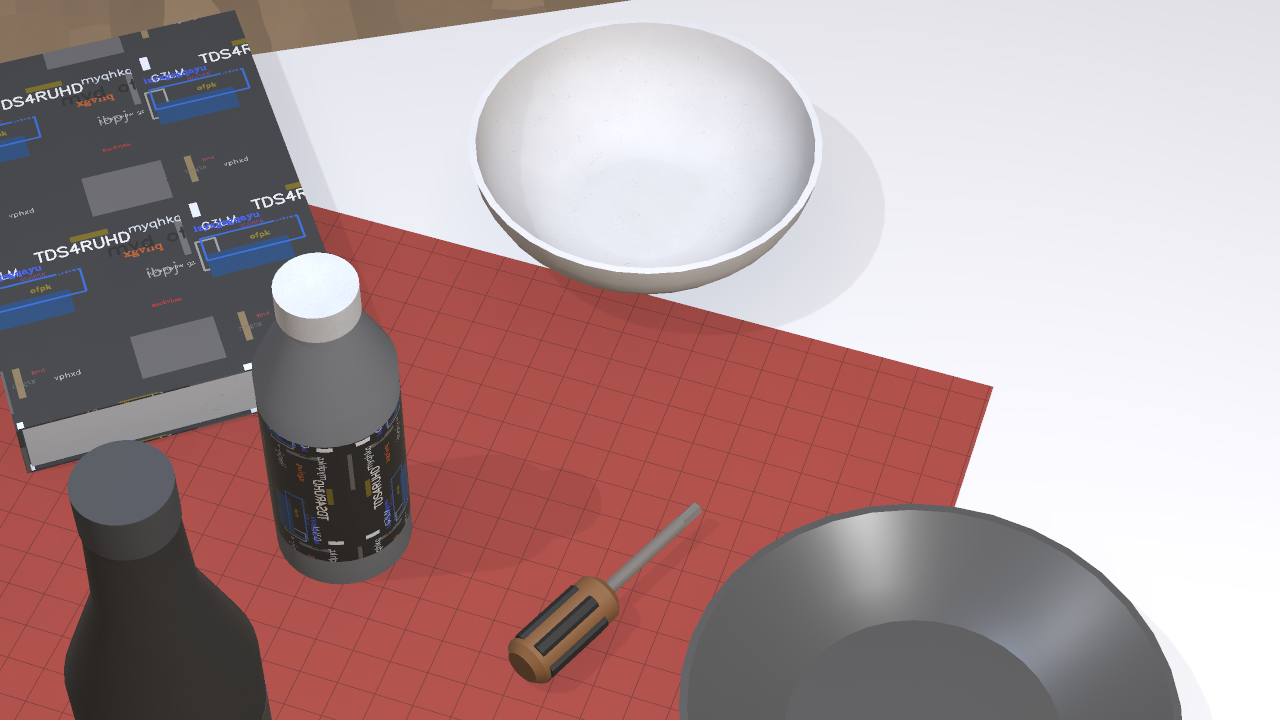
- distance from camera to the screwdriver located at (581, 613)?
- 97.1 centimeters
- How far from the camera would you say the bottle located at (332, 426) is?
- 92.7 centimeters
- What's the distance from my viewpoint to the spot at pixel (111, 535)?
- 73.9 centimeters
- Along the camera's optical axis, how much farther is the spot at pixel (604, 0) than the spot at pixel (211, 230)?
- 102.7 centimeters
